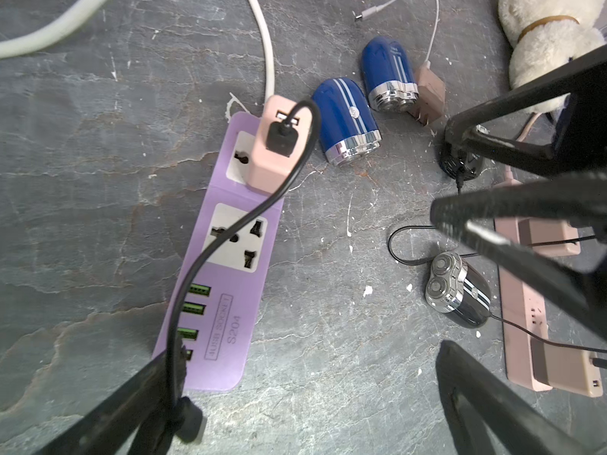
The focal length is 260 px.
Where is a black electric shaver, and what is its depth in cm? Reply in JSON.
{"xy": [456, 290], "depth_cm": 23.7}
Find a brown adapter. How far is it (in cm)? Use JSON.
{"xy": [429, 95], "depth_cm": 28.5}
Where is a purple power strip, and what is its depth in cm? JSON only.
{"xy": [223, 273], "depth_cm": 15.1}
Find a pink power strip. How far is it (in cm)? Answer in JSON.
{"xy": [522, 306], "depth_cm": 29.4}
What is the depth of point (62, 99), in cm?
15.9
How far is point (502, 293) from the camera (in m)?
0.316
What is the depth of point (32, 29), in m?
0.159
